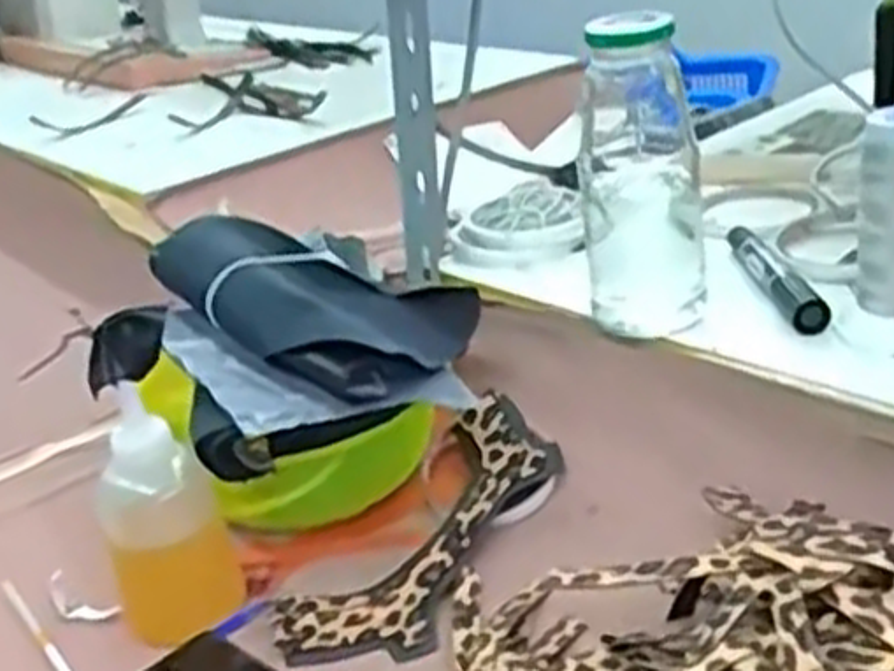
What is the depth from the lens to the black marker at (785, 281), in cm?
70.3
